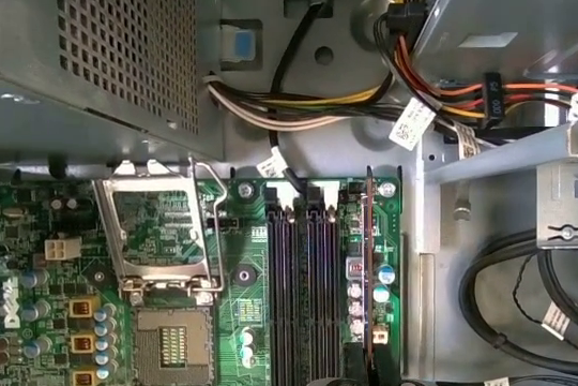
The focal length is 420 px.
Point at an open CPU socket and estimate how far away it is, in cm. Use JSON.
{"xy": [172, 344], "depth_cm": 21.9}
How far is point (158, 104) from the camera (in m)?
0.143
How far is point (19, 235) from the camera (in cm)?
21.6
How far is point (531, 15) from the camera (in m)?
0.136
